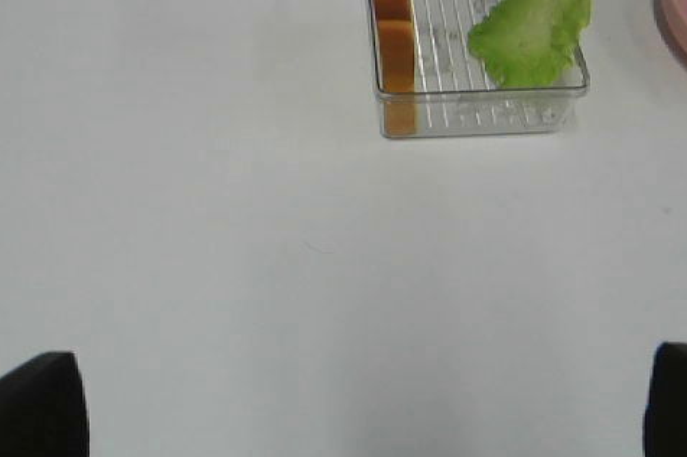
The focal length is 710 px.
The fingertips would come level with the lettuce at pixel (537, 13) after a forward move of forty centimetres.
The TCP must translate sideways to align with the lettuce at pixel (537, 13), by twelve centimetres right.
